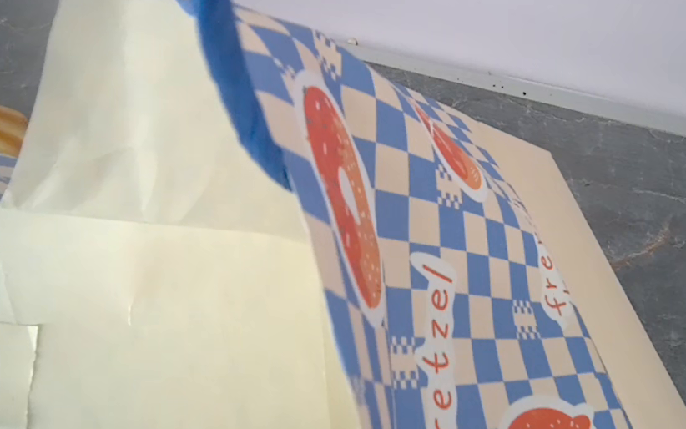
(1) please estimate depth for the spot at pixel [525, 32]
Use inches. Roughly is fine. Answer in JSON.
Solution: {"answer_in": 20}
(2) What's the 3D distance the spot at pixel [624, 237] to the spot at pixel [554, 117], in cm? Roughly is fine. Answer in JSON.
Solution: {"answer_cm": 13}
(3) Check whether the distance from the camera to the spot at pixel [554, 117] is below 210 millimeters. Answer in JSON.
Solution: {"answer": false}
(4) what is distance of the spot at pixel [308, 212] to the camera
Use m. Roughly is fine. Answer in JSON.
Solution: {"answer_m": 0.09}
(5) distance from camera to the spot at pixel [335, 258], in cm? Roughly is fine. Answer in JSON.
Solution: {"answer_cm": 9}
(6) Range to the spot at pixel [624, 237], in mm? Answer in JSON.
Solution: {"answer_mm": 427}
